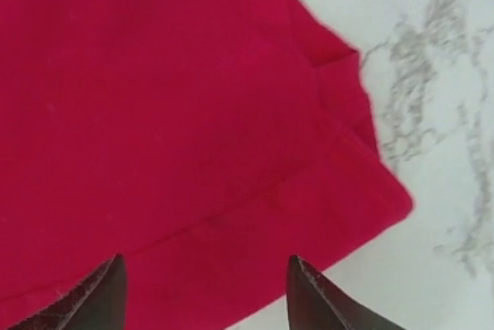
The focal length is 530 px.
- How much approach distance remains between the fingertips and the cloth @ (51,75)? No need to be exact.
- 8 centimetres
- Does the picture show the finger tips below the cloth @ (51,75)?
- yes
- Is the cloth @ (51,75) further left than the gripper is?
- yes
